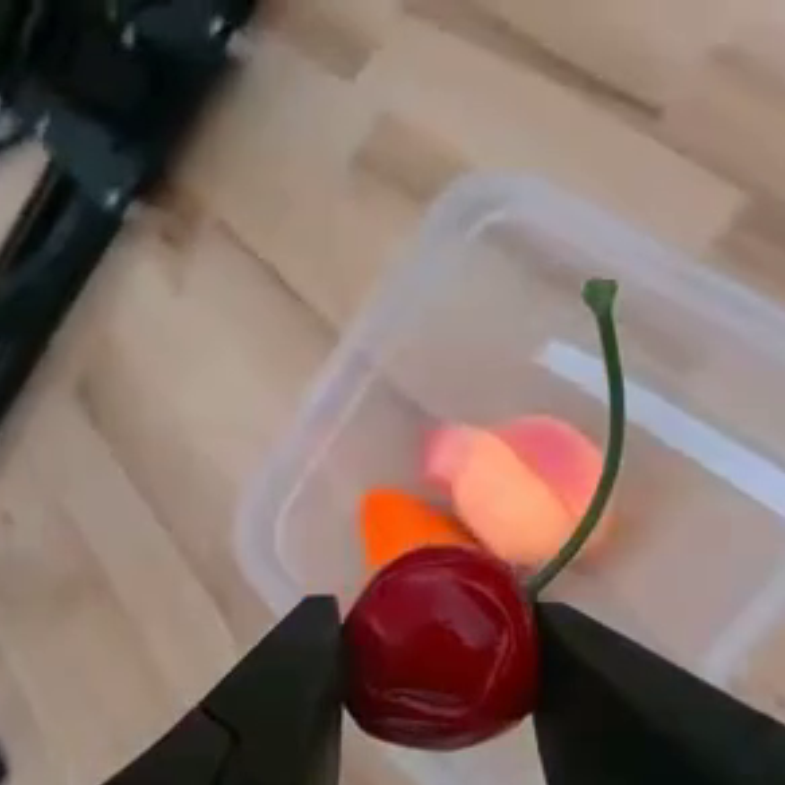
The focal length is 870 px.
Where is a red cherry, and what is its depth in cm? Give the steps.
Position in the image: (442, 619)
Opposite edges: (440, 547), (440, 748)
Size in the image = 748 - 547 = 201 px
True size ≈ 2.3 cm
Distance from the camera = focal length · true size / size in the image = 870 · 2.3 / 201 = 10.0 cm
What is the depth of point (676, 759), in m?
0.07
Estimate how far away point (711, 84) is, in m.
0.32
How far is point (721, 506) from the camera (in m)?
0.29
